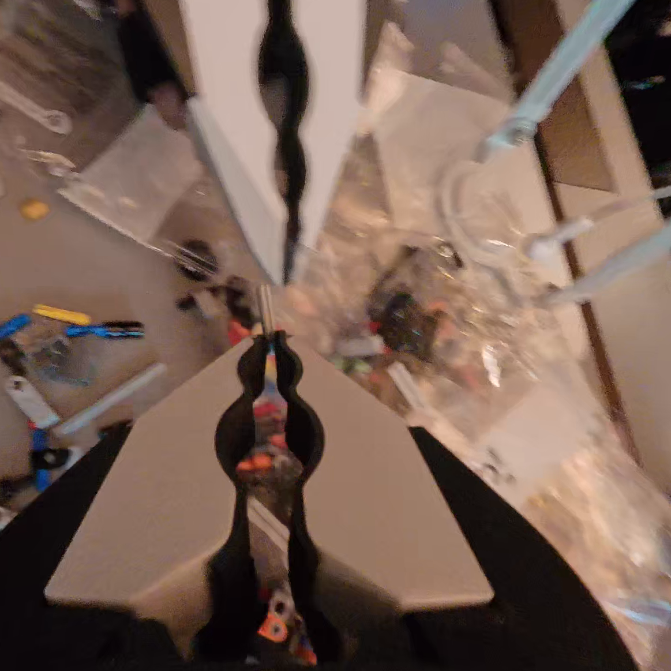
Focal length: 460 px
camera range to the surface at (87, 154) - 22.0 cm
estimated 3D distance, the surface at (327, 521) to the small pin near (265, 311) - 8.9 cm
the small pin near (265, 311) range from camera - 15.0 cm
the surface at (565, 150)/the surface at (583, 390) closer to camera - The surface at (583, 390)
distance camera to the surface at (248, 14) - 14.7 cm
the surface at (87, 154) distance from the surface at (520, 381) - 24.5 cm
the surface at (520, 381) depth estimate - 25.8 cm
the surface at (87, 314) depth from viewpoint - 19.8 cm
